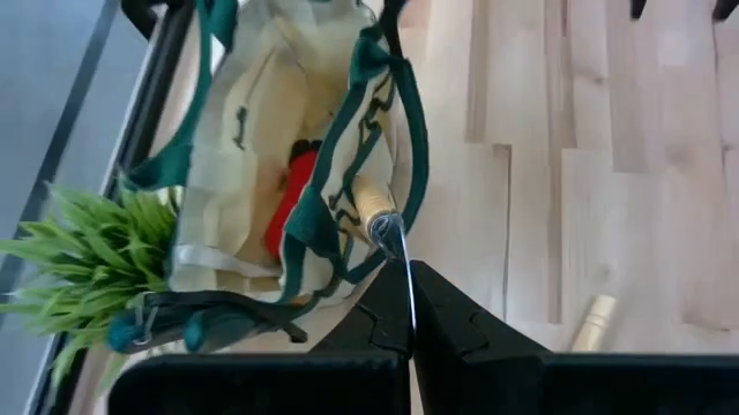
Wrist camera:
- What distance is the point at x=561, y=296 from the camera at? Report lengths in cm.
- I'd say 30.2 cm.
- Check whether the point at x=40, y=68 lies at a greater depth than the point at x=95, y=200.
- yes
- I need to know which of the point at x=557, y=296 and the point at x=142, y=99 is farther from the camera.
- The point at x=142, y=99.
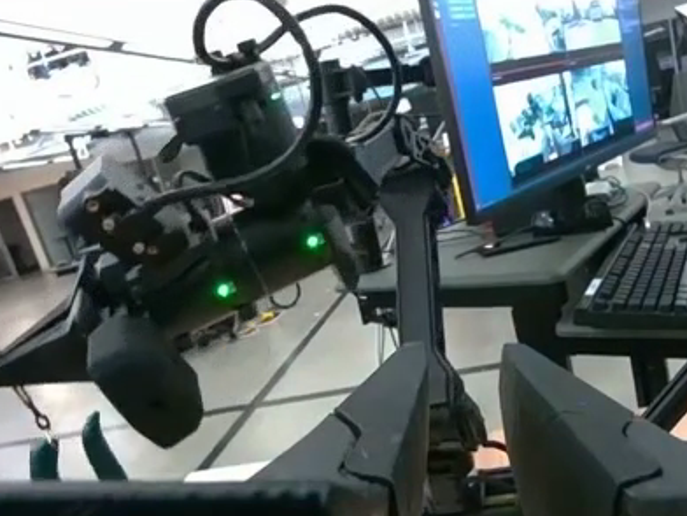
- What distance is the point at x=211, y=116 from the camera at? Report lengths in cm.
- I'd say 30.5 cm.
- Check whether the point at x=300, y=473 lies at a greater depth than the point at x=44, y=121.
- no
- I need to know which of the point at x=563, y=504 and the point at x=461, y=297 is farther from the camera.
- The point at x=461, y=297.
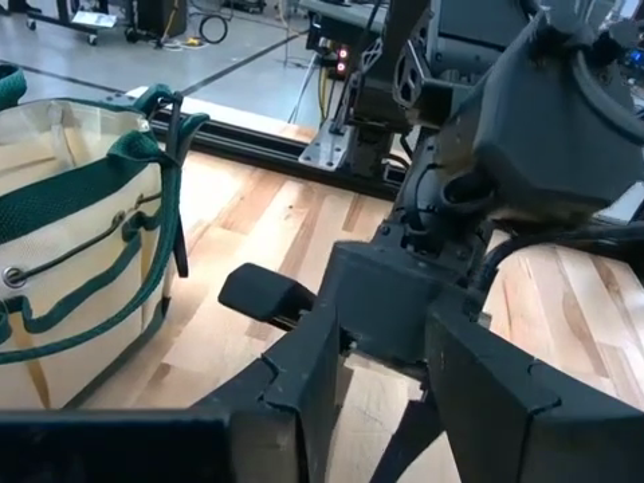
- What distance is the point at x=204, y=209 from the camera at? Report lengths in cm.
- I'd say 47.3 cm.
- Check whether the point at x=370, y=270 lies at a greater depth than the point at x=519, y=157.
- yes
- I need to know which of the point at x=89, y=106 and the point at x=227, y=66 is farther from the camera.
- The point at x=227, y=66.
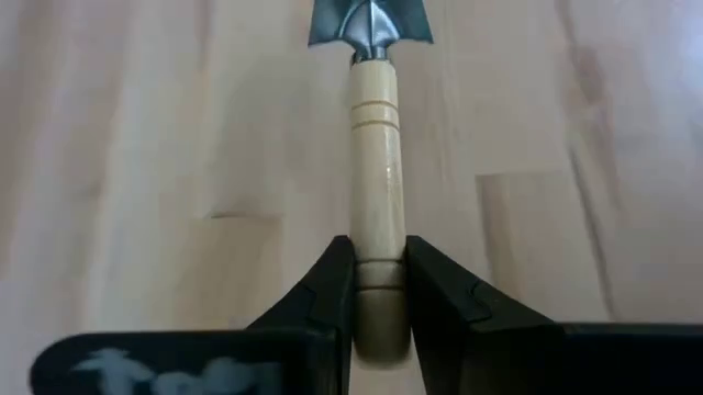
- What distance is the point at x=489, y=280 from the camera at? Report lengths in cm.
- I'd say 14.3 cm.
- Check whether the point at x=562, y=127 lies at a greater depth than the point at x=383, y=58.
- yes
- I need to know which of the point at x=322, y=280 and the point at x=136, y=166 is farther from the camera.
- The point at x=136, y=166.
